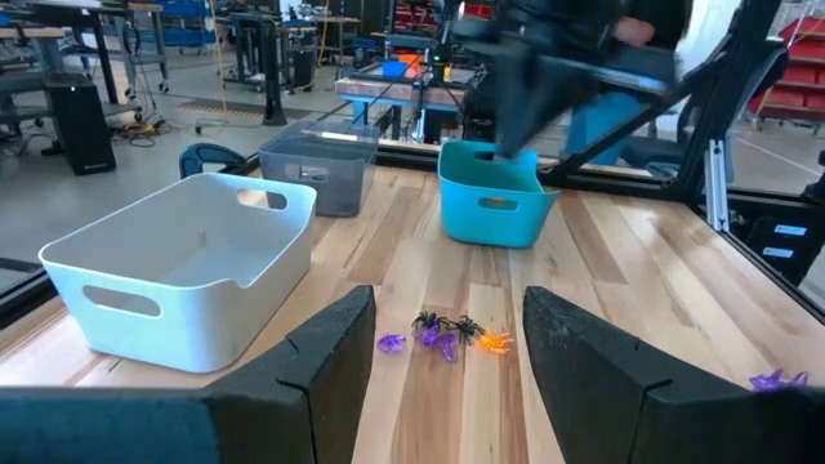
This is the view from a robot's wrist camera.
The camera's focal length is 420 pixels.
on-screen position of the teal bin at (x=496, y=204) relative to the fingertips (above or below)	above
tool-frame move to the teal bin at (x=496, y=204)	0.087 metres right, 0.082 metres down and 0.394 metres forward
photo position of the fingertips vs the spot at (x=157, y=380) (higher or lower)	higher
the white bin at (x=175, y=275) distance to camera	0.405 metres
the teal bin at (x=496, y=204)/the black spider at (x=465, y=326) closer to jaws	the black spider
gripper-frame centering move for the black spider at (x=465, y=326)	0.034 metres right and 0.148 metres down
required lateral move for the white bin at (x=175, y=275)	left
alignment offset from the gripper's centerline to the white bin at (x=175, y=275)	0.245 metres left and 0.119 metres down
